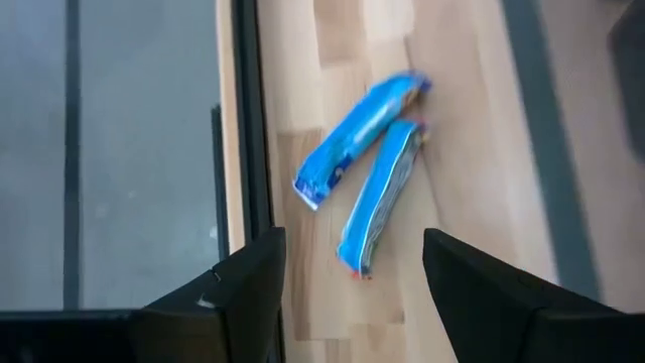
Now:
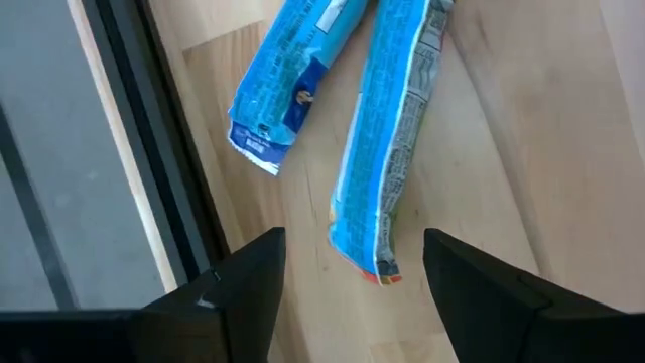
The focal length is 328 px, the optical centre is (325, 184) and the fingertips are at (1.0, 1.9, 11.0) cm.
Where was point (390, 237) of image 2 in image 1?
[371, 255]
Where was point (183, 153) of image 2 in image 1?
[266, 186]
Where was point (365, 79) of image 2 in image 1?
[372, 169]
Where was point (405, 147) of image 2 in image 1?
[386, 207]
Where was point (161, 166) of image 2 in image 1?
[254, 187]
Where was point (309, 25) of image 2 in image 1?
[349, 139]
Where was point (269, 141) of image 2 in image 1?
[316, 191]
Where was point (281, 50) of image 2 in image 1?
[332, 148]
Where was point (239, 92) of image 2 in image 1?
[305, 162]
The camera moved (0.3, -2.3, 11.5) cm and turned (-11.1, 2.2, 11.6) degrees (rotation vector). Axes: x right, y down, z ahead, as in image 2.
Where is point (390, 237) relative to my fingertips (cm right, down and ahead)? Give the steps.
In image 1: (371, 255)
Lens distortion: small
Corrected for the turn = (371, 255) rotated by (11.1, -2.2, -11.6) degrees = (364, 182)
Parallax in y = 182 - 237 = -55 px
Pixels from centre = 182 - 184 = -2 px
Depth = (focal length × move down - pixels from centre × move ahead) / parallax = (328 × (-2.3) - (-2) × 11.5) / (-55) = (-754.4 - (-23)) / (-55) = -731.4 / (-55) = 13.3 cm
Right of the camera = (x - centre x) × depth / focal length = (390 - 325) × 13.3 / 328 = 2.6 cm
Down from the camera = (y - centre y) × depth / focal length = (237 - 184) × 13.3 / 328 = 2.1 cm
From the fingertips = (right, down, depth) - fingertips = (2.6, 2.1, 13.3) - (1.0, 1.9, 11.0) = (1.6, 0.2, 2.3) cm
Is that point where the fingertips would close? no
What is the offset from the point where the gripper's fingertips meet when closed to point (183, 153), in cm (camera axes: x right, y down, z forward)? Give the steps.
In image 1: (266, 186)
Lens distortion: small
Corrected for the turn = (266, 186) rotated by (11.1, -2.2, -11.6) degrees = (247, 135)
Parallax in x = 247 - 183 = 64 px
Pixels from centre = 247 - 325 = -78 px
Depth = (focal length × move right - pixels from centre × move ahead) / parallax = (328 × 0.3 - (-78) × 11.5) / 64 = (98.4 - (-897)) / 64 = 995.4 / 64 = 15.6 cm
Right of the camera = (x - centre x) × depth / focal length = (183 - 325) × 15.6 / 328 = -6.8 cm
Down from the camera = (y - centre y) × depth / focal length = (153 - 184) × 15.6 / 328 = -1.5 cm
From the fingertips = (right, down, depth) - fingertips = (-6.8, -1.5, 15.6) - (1.0, 1.9, 11.0) = (-7.8, -3.4, 4.6) cm
Is that point where the fingertips would close? no
